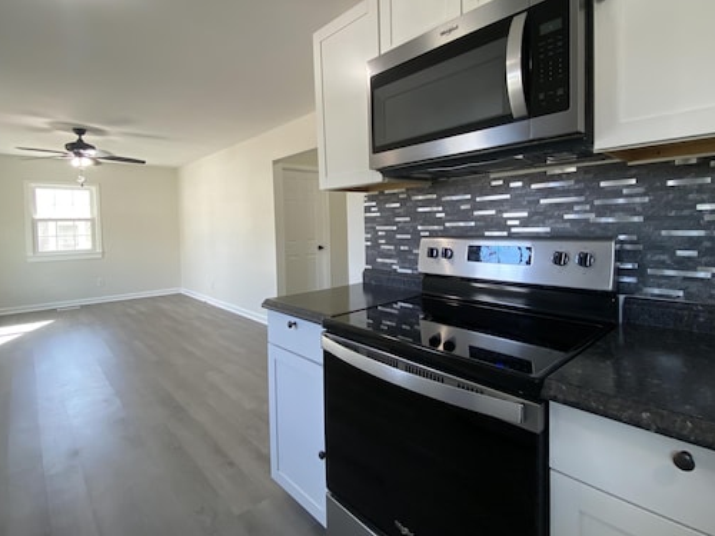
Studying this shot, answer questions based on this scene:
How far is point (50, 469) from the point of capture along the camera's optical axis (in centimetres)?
223

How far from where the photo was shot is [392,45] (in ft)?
4.64

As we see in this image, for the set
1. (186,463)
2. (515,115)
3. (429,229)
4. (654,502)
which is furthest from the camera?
(186,463)

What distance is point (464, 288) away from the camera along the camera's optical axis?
1.53 m

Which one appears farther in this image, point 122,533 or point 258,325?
point 258,325

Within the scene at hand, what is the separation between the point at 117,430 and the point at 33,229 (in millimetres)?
5303

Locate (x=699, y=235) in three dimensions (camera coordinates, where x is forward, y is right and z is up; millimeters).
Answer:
(1018, 962, 94)

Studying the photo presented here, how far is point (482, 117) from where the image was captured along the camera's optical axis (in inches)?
43.0

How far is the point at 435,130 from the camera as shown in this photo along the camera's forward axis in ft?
4.04

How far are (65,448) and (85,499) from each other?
0.62m

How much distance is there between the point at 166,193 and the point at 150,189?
27 centimetres

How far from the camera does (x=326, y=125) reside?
1.79 meters

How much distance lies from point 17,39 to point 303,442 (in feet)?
9.54

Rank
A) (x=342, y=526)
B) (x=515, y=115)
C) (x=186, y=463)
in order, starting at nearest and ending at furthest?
(x=515, y=115) < (x=342, y=526) < (x=186, y=463)

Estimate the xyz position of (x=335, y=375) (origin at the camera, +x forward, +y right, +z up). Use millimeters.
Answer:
(1356, -72, -364)

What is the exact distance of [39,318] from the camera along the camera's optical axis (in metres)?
5.84

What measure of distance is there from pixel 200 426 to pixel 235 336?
6.78ft

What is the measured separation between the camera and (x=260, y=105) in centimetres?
367

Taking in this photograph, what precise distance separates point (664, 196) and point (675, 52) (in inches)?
16.6

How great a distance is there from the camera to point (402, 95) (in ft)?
4.35

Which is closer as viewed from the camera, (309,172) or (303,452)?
(303,452)

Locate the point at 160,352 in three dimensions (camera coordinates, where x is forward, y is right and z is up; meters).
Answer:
(4.16, -2.03, -0.86)

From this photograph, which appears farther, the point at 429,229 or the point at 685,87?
the point at 429,229
